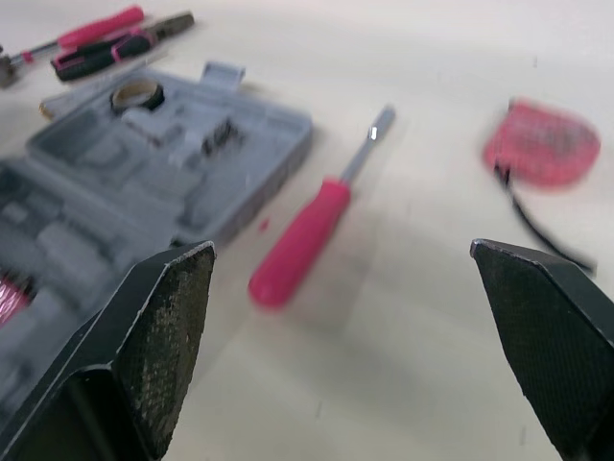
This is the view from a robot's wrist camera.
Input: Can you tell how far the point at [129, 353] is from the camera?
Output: approximately 5.8 cm
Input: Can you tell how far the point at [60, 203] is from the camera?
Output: approximately 25.6 cm
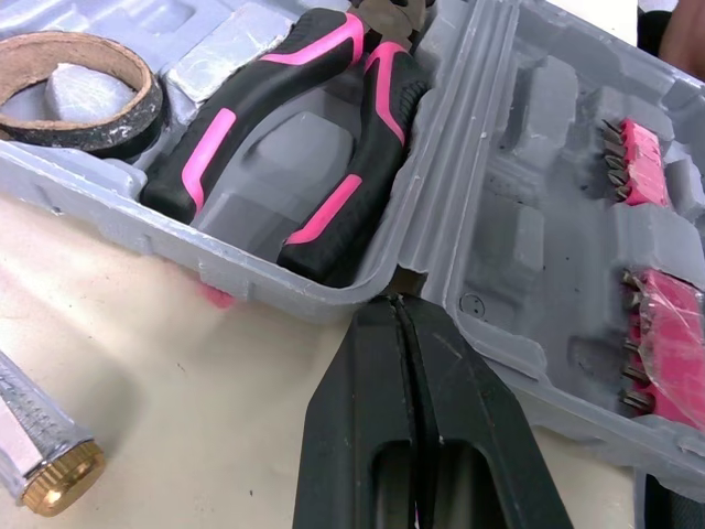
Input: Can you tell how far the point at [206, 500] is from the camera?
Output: approximately 9.4 cm
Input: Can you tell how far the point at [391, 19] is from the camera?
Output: approximately 16.3 cm
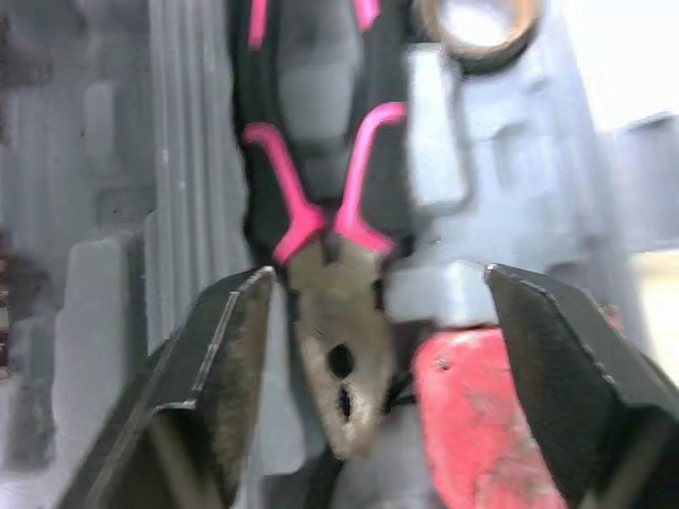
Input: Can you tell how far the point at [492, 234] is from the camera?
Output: approximately 13.1 cm
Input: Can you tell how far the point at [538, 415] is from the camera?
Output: approximately 7.6 cm
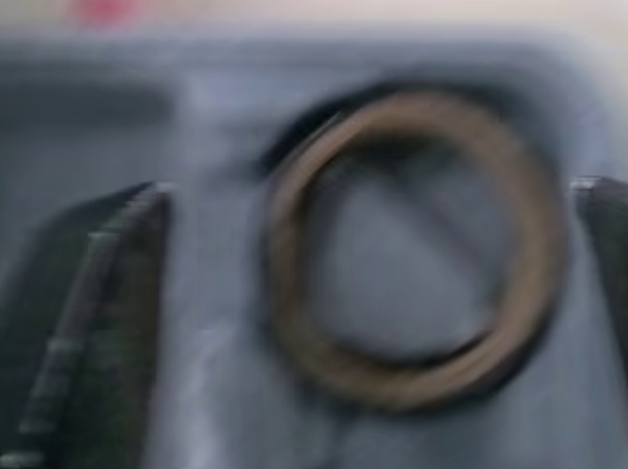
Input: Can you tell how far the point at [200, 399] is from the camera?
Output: approximately 11.8 cm
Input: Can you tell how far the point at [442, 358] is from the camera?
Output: approximately 11.8 cm
